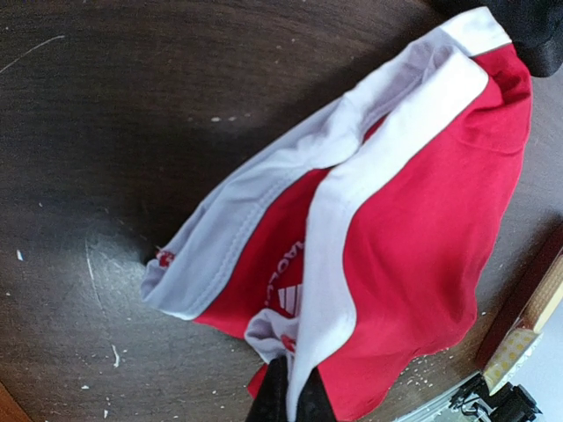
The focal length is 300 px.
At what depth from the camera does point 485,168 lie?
0.432 ft

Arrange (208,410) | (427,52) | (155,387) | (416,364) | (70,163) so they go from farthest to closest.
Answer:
(416,364) > (208,410) > (155,387) > (427,52) > (70,163)

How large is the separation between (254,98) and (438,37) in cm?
8.5

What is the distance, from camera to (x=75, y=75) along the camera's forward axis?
65 millimetres

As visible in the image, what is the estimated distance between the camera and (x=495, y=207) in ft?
0.478

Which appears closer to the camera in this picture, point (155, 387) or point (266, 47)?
point (266, 47)

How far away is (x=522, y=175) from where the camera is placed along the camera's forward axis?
0.614ft

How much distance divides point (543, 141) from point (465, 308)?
0.541 ft

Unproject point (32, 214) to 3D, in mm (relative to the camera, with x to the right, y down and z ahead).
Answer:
(-88, -2, 75)

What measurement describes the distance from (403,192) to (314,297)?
0.206 feet

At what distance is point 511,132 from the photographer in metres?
0.121

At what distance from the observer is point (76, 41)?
61 millimetres

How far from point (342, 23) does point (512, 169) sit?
0.412ft

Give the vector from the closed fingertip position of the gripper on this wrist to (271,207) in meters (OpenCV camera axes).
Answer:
(-0.007, -0.057, 0.009)

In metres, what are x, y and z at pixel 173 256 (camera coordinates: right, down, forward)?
(-0.041, 0.013, 0.098)

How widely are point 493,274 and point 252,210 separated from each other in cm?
25.6

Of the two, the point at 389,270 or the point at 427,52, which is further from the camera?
the point at 389,270

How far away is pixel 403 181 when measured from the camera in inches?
4.77

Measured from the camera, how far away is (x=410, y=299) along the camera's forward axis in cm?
15.2

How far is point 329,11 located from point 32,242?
134mm

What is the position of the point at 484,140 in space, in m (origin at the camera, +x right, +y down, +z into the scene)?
(0.097, -0.040, 0.123)

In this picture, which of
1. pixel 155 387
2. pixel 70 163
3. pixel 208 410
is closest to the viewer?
pixel 70 163

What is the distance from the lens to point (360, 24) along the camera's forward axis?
0.304ft

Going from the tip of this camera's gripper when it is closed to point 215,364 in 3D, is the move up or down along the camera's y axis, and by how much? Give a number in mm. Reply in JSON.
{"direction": "down", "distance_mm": 22}

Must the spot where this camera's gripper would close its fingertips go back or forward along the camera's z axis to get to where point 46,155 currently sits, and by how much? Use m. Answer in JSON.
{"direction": "back", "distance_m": 0.023}

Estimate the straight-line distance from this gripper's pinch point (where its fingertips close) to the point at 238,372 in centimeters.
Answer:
6.8

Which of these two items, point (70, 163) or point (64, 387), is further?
point (64, 387)
